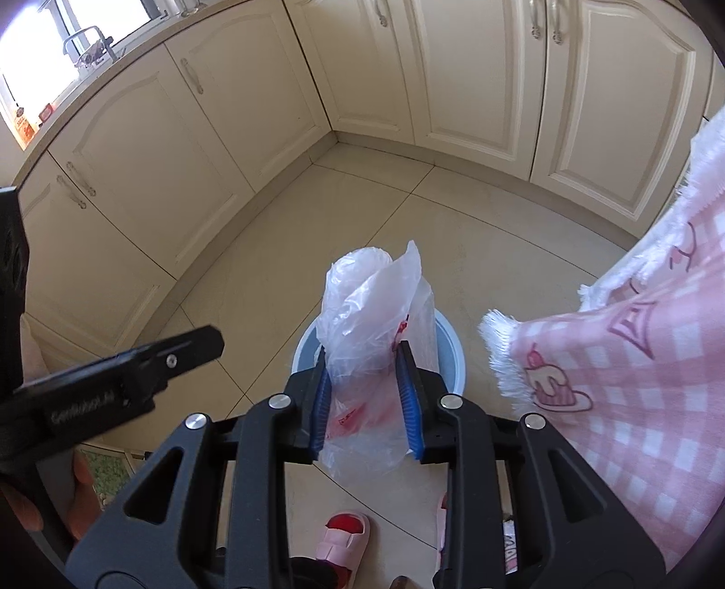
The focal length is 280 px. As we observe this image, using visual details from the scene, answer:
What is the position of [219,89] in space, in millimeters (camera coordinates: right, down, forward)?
(-449, -586, 632)

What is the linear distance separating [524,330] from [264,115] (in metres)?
1.00

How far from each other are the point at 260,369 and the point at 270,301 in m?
0.21

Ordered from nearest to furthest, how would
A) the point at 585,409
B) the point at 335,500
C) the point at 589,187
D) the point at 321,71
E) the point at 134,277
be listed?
the point at 585,409 → the point at 335,500 → the point at 589,187 → the point at 134,277 → the point at 321,71

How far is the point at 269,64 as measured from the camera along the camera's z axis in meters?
0.70

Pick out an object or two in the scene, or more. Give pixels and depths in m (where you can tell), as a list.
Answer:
- pink checked tablecloth [634, 363]
- bin [449, 349]: 0.384 m
- bag [367, 308]: 0.102 m

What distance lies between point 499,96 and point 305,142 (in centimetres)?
75.7

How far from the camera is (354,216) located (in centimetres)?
89.3

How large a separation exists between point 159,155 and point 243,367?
66.9 centimetres

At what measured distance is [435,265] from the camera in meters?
0.73

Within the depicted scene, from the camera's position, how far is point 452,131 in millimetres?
746

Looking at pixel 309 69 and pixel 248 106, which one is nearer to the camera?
pixel 248 106

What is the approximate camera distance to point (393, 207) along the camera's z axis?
0.88 meters

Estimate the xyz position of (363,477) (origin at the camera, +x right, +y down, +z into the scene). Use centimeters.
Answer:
(-0.1, 11.8, 13.6)

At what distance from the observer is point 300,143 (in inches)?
39.38

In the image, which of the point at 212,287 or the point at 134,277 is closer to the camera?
the point at 134,277

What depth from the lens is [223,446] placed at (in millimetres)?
60

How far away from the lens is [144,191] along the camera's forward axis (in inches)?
23.95
